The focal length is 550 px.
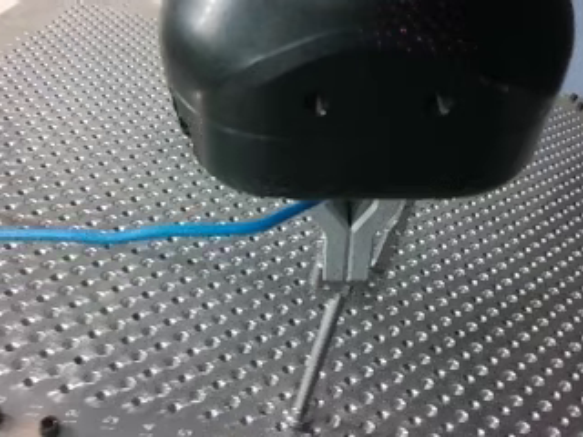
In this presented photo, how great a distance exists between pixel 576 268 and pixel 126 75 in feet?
1.639

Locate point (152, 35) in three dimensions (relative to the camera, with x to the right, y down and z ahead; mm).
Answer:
(-179, -235, 726)

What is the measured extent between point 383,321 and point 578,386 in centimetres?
13.9

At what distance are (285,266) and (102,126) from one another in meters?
0.242

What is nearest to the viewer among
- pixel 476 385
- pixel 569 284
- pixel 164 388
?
pixel 164 388

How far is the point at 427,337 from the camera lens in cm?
38.5

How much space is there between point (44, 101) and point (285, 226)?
0.920 ft

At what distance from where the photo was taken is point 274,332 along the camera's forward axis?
1.211ft

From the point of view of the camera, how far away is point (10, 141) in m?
0.486

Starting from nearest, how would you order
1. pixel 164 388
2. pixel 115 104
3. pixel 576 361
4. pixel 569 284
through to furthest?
1. pixel 164 388
2. pixel 576 361
3. pixel 569 284
4. pixel 115 104

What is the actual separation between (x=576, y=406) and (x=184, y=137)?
40.0 centimetres

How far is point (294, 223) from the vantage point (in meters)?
0.466

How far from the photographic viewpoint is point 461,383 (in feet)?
1.174

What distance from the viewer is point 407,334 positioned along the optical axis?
1.259 ft

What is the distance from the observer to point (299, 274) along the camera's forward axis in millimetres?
415

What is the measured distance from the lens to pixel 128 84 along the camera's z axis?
0.608 metres

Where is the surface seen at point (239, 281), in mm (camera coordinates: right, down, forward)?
(-37, 45, 398)

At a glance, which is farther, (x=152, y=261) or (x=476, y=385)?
(x=152, y=261)

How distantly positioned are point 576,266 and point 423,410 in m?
0.239

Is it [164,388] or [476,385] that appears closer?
[164,388]

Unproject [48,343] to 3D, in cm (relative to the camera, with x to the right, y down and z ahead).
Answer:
(-14.3, 7.4, 32.8)

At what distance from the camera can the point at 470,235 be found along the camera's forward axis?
49.4 cm
